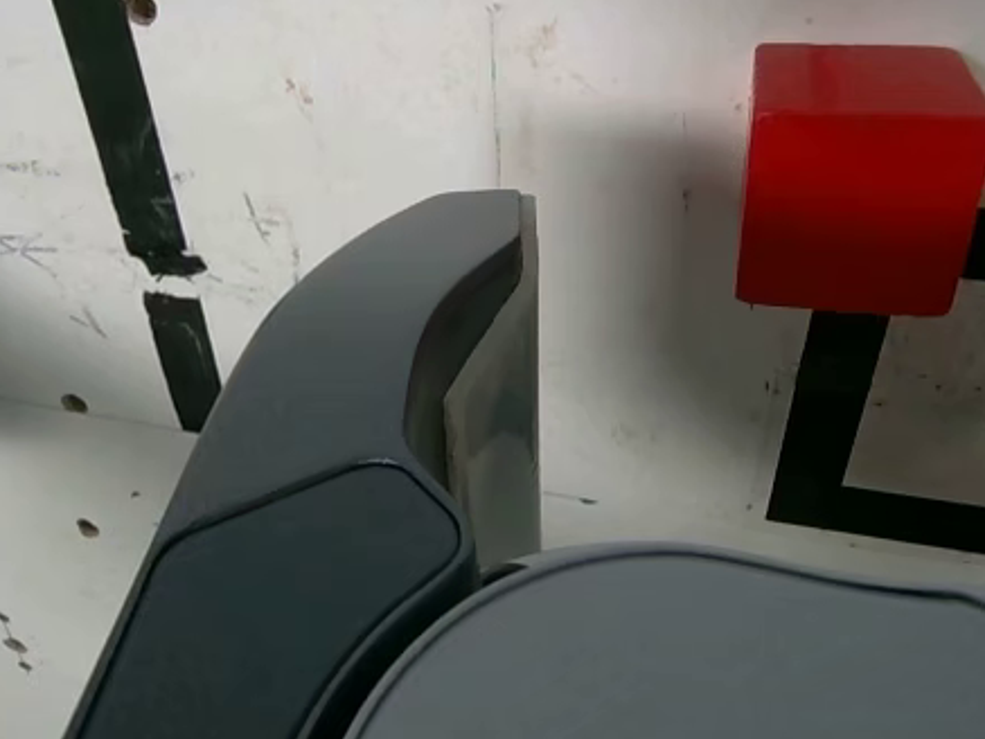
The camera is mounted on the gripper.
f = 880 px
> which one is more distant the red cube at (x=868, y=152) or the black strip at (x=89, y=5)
The black strip
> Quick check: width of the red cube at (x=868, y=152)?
Approximately 3.8 cm
